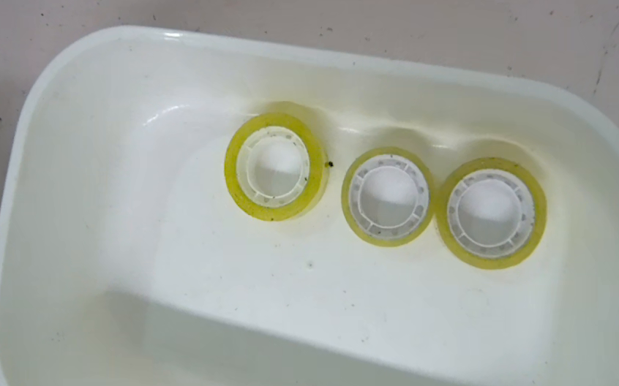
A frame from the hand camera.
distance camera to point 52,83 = 0.208 metres
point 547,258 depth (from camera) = 0.223 metres
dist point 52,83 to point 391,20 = 0.158 metres
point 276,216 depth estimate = 0.232 metres
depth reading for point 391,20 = 0.246 metres
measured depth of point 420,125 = 0.232 metres
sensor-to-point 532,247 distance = 0.208 metres
